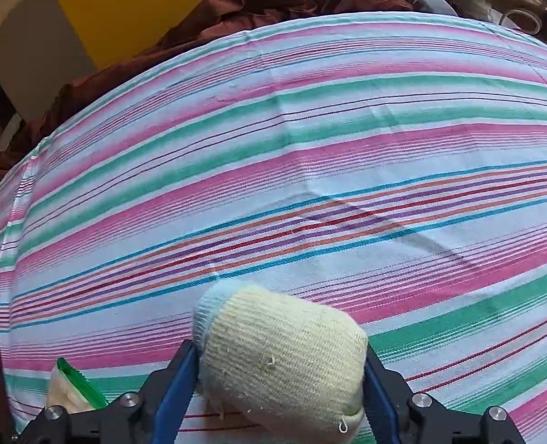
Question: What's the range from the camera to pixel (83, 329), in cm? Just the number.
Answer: 14.8

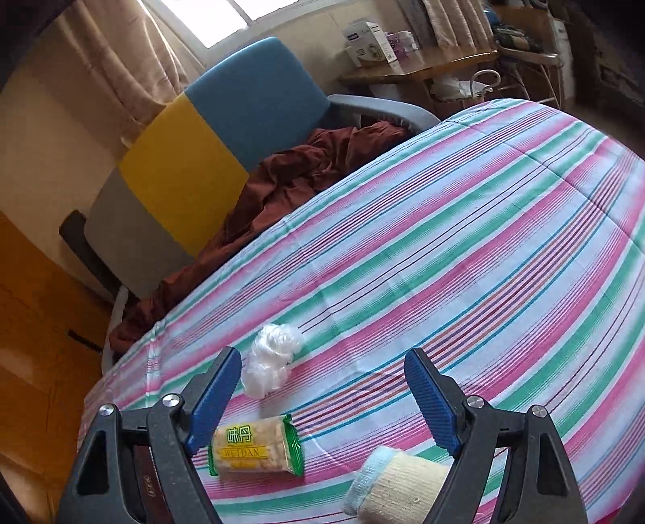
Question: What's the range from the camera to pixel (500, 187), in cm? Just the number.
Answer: 21.0

